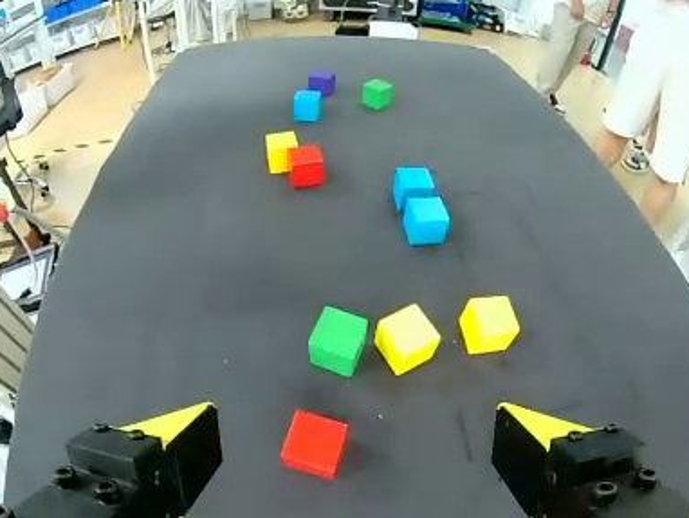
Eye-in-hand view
Q1. What's the z-distance of the point at [661, 125] from the camera? No need to be exact. Write numbers in words.
A1. Nine hundred twenty-five millimetres.

Q2. From where this photo was taken, how far away is the point at [103, 8]? No need to be exact. Write numbers in words.
A2. Two thousand eight hundred thirty-three millimetres.

Q3. From the camera, how far is the point at [401, 444]? No need to be exact. Write numbers in words.
A3. Two hundred fifteen millimetres.

Q4. Please compare the point at [579, 222] and the point at [684, 419] and say which is nearer to the camera.
A4. The point at [684, 419].

Q5. Depth-wise, which is further back, the point at [42, 260] or the point at [608, 343]?
A5. The point at [42, 260].

Q6. Kindly provide the distance between the point at [661, 125] and the point at [684, 419]. No need to be exact. Write numbers in words.
A6. One thousand two hundred thirty-eight millimetres.

